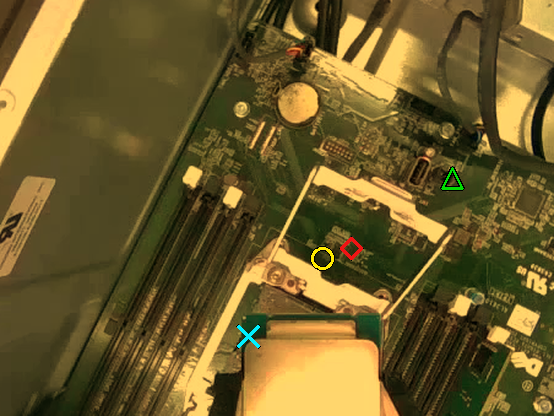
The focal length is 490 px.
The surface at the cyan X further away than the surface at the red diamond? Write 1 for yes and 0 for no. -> 0
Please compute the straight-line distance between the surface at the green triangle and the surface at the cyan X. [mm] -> 136
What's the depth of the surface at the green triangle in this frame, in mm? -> 237
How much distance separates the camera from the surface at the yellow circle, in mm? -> 236
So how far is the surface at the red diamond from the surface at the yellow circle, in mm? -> 15
